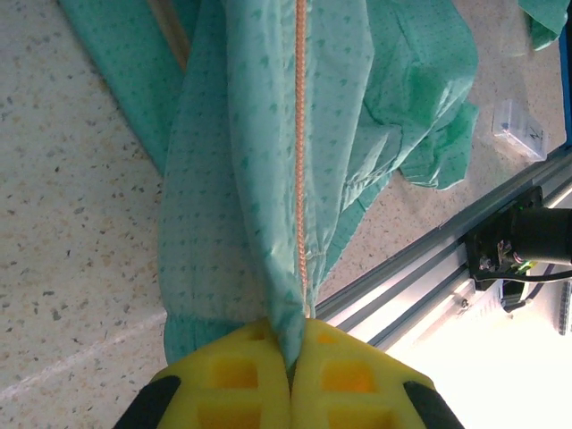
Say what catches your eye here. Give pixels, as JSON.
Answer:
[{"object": "orange zipper", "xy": [300, 134]}]

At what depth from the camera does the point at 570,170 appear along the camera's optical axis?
22.46 inches

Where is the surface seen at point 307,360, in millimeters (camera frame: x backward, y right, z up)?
(-70, 4, -30)

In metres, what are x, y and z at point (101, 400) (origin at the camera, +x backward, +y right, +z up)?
(-0.165, -0.089, -0.090)

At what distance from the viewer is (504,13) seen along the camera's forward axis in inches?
16.21

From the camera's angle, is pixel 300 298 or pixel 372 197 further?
pixel 372 197

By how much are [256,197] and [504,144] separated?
1.424ft

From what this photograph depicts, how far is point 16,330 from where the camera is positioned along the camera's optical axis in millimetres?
146

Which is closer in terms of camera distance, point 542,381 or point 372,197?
point 372,197

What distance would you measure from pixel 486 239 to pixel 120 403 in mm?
370

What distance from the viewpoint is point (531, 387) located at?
1.598 feet

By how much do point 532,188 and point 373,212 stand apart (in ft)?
1.06

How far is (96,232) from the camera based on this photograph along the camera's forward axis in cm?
16.2

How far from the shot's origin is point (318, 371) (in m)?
0.07

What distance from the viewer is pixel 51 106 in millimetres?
151

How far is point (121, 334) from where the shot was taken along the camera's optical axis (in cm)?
17.0

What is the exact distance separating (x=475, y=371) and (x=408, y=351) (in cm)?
14.1

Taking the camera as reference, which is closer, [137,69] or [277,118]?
[277,118]
